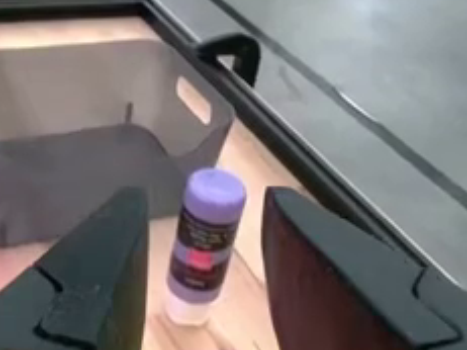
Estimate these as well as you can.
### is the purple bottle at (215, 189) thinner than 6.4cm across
yep

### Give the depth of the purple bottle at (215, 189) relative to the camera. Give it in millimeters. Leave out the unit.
358

